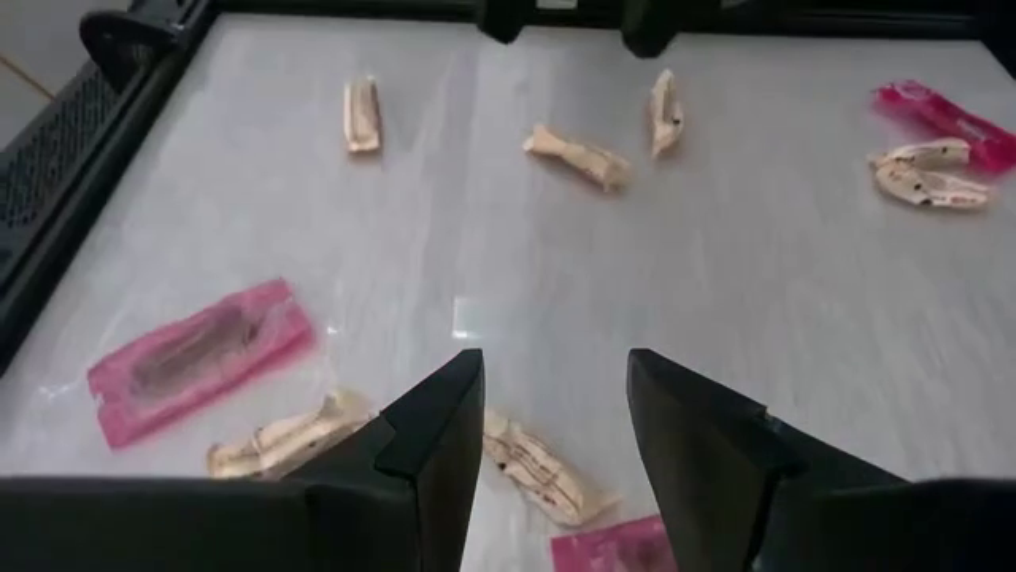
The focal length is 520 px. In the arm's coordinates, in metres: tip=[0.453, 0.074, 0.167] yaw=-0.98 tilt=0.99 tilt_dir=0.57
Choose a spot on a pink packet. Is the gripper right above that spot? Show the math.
Pink packet: pixel (207, 351)
Where the gripper would land: (525, 541)
Error right in the picture ≈ -0.177 m
Error up in the picture ≈ 0.092 m
Picture right, in the arm's axes = (cos(yaw), sin(yaw)) = (cos(-0.98), sin(-0.98)) = (0.557, -0.830)
Picture up, in the arm's axes = (-sin(yaw), cos(yaw)) = (0.830, 0.557)
Move = error right · picture right + error up · picture up = -0.177 · (0.557, -0.830) + 0.092 · (0.830, 0.557) = (-0.022, 0.198) m
New position = tip + move = (0.453, 0.074) + (-0.022, 0.198) = (0.431, 0.272) m
Distance to move = √((-0.022)² + 0.198²) = 0.199 m
Lined up (within 0.02 m)? 0.199 ≥ 0.02, so no
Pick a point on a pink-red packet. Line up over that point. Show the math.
Pink-red packet: pixel (626, 547)
Where the gripper would land: (525, 541)
Error right in the picture ≈ 0.046 m
Error up in the picture ≈ -0.003 m
Picture right, in the arm's axes = (cos(yaw), sin(yaw)) = (cos(-0.98), sin(-0.98)) = (0.557, -0.830)
Picture up, in the arm's axes = (-sin(yaw), cos(yaw)) = (0.830, 0.557)
Move = error right · picture right + error up · picture up = 0.046 · (0.557, -0.830) + (-0.003) · (0.830, 0.557) = (0.023, -0.040) m
New position = tip + move = (0.453, 0.074) + (0.023, -0.040) = (0.476, 0.034) m
Distance to move = √(0.023² + (-0.040)²) = 0.046 m
Lined up before the move (within 0.02 m)? 0.046 ≥ 0.02, so no
